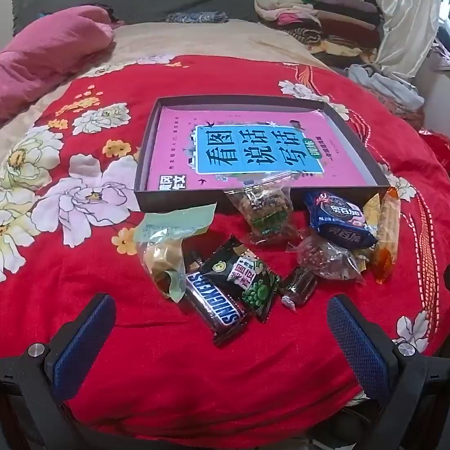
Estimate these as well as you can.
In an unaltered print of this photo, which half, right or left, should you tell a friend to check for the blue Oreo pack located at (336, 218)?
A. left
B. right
B
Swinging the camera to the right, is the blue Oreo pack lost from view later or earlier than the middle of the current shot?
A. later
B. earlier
A
